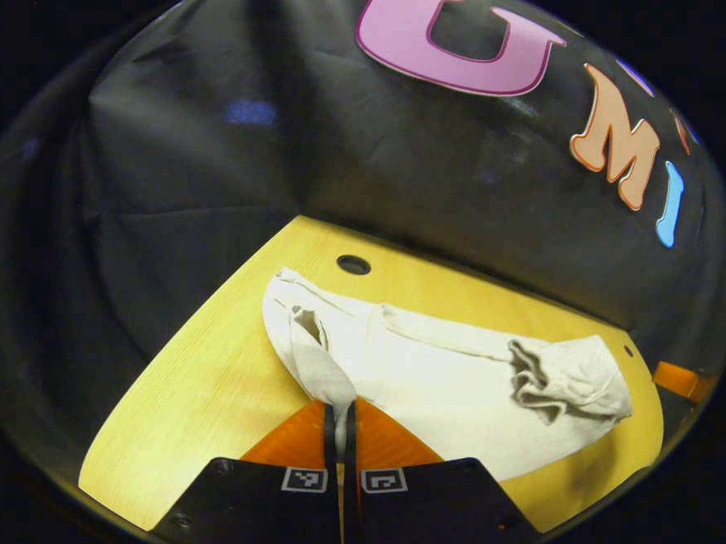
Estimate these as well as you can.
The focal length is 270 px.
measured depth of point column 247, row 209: 41.8 cm
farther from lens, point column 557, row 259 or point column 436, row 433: point column 557, row 259
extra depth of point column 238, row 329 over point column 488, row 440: 6.0 cm
